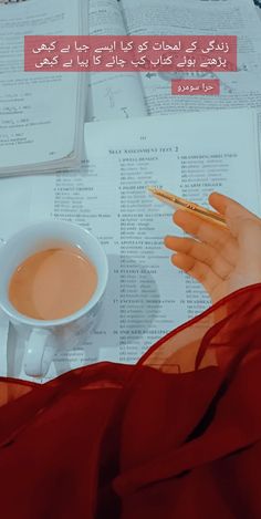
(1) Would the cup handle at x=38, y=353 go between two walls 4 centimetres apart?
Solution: yes
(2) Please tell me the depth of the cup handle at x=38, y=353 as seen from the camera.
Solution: About 0.624 metres from the camera.
